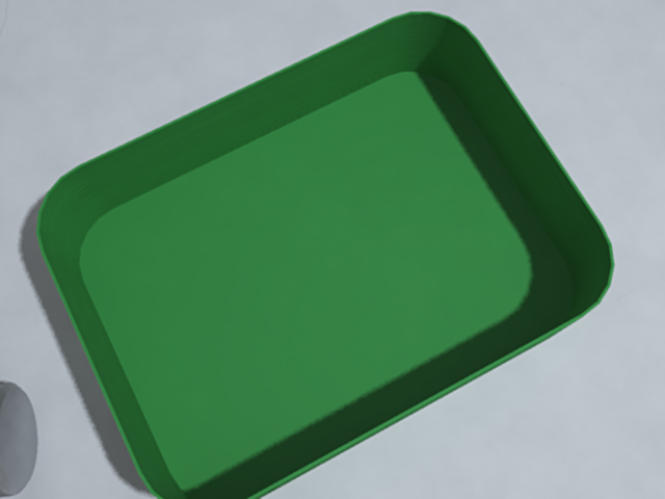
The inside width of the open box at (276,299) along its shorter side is 244 millimeters.
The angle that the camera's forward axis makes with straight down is 17 deg.
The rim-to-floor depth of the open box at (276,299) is 82 millimeters.
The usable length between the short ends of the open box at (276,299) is 330 millimeters.
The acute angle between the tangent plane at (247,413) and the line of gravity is 90 deg.
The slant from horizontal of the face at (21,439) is 90 deg.
